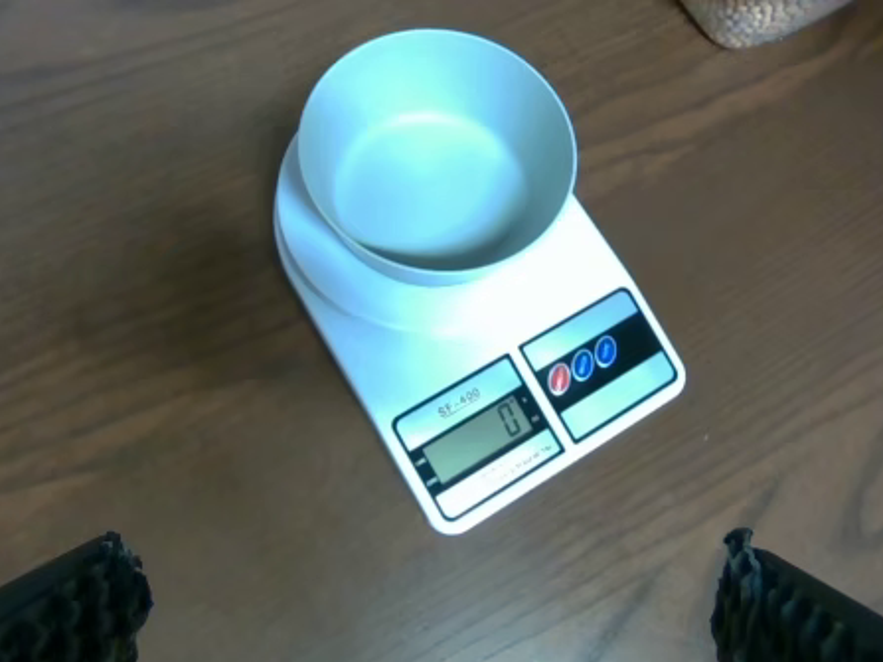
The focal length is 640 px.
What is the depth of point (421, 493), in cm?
29.9
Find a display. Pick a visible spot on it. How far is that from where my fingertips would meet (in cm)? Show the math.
Where the fingertips would meet: pixel (429, 582), depth ~ 9.5 cm
Display: pixel (498, 425), depth ~ 31.0 cm
Forward = object depth - fingertip depth = 31.0 - 9.5 = 21.5 cm
Right of the fingertips ~ 3.1 cm
Down from the fingertips ~ 0.0 cm
Distance = sqrt(forward**2 + right**2 + down**2) = sqrt(21.5**2 + 3.1**2 + 0.0**2) = 21.7 cm
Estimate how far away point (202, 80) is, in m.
0.367
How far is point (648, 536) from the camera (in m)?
0.321
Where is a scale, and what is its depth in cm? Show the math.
Location: (506, 366)
Edges: (337, 360), (586, 215)
Size in pixels = sqrt((586 - 337)**2 + (360 - 215)**2) = 288 px
Actual size ~ 15.1 cm
Depth = focal length * actual size / size in pixels = 640 * 15.1 / 288 = 33.6 cm
